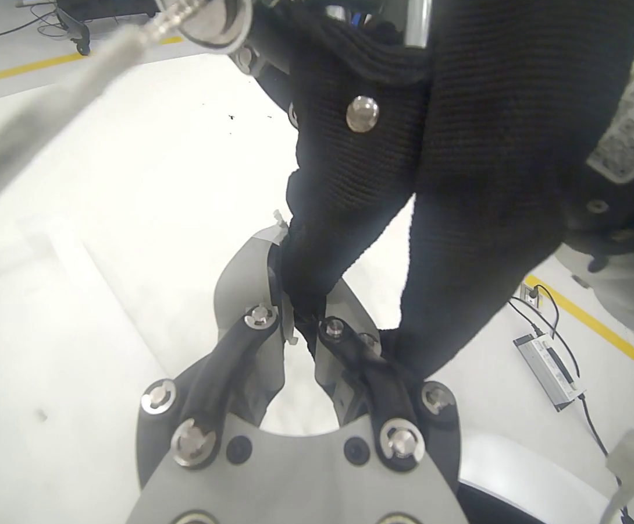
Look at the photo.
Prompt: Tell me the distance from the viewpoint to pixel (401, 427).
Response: Roughly 6.2cm.

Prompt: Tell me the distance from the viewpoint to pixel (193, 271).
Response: Roughly 28.0cm.

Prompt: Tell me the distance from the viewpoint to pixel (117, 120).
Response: Roughly 36.0cm.

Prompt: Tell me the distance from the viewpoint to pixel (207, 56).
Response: Roughly 54.3cm.

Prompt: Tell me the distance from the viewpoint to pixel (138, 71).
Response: Roughly 43.9cm.

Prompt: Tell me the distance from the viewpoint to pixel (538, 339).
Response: Roughly 113.8cm.

